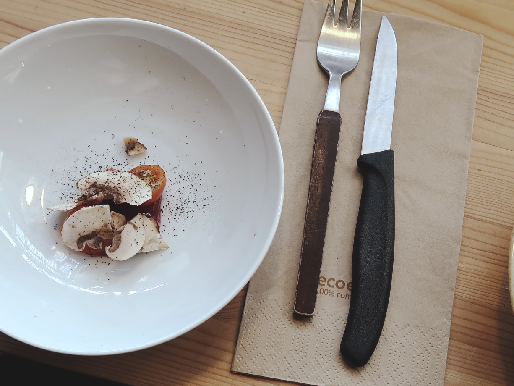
estimated depth of the spot at pixel (387, 45) = 399 mm
the fork seen at (324, 144) → the brown paper napkin seen at (416, 215) length = 69 mm
true distance the white ceramic bowl seen at (77, 136) to the paring knife seen at (374, 210) = 182 mm
the white ceramic bowl seen at (77, 136) range from camera = 383 mm
camera depth of the fork seen at (324, 144) = 380 mm
camera-to-brown paper napkin seen at (416, 215) distance = 385 mm
